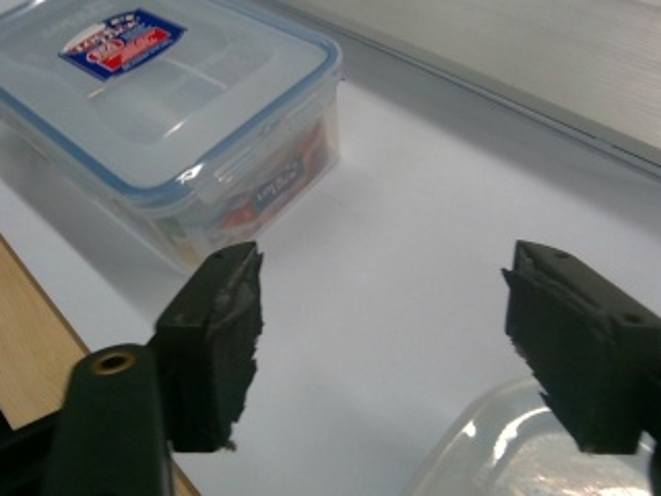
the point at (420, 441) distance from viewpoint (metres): 0.174
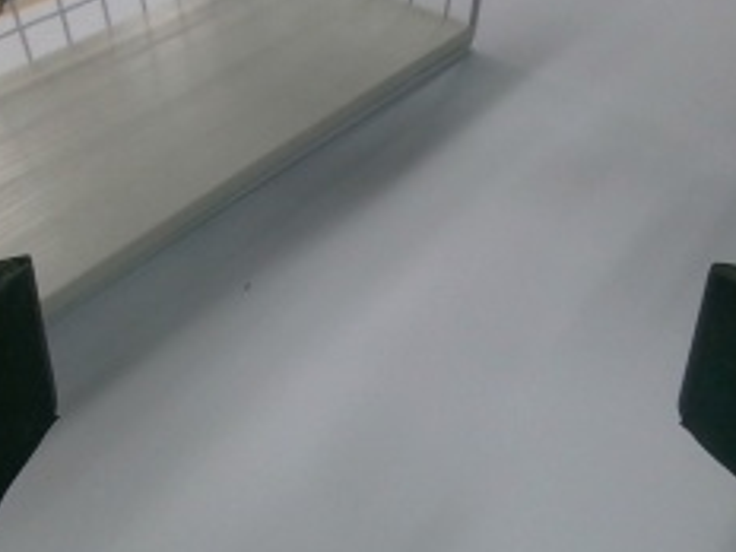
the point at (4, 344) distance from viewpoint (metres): 0.078
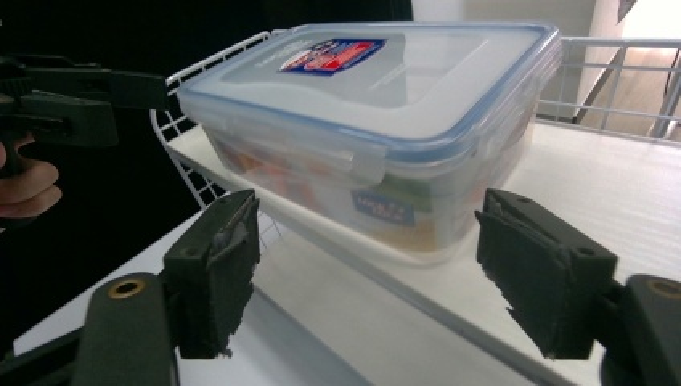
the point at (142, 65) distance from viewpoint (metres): 1.053
